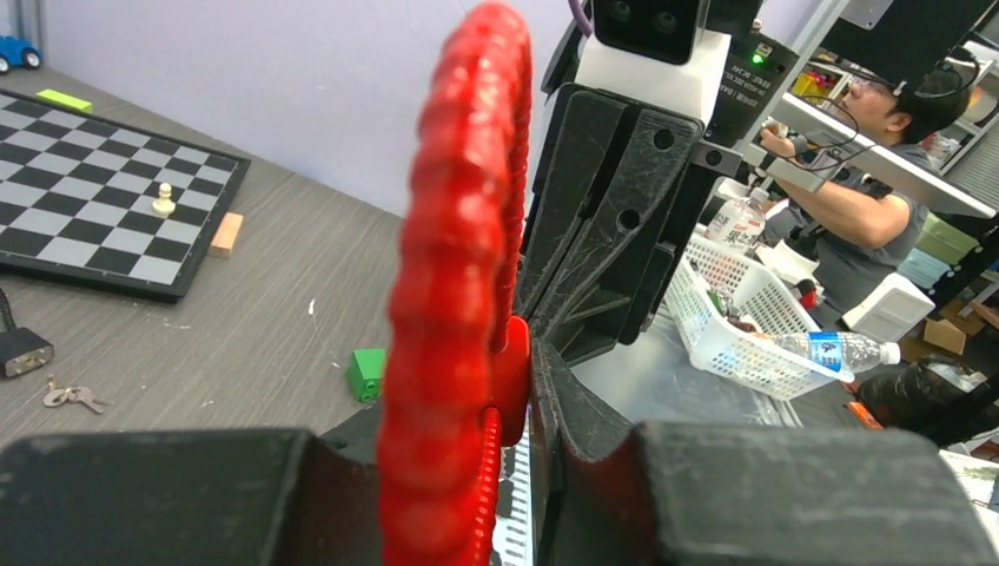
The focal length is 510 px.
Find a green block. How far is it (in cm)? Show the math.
Location: (365, 370)
Edge pixels: (360, 401), (369, 349)
Size in pixels = √((369 − 360)² + (401 − 349)²) = 53 px
Physical size ≈ 5.1 cm
Depth = focal length × physical size / size in pixels = 510 × 5.1 / 53 = 49.1 cm
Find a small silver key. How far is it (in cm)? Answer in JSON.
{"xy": [81, 395], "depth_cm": 39.4}
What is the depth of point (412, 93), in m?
0.760
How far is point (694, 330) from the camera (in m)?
0.809
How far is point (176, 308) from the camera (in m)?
0.497
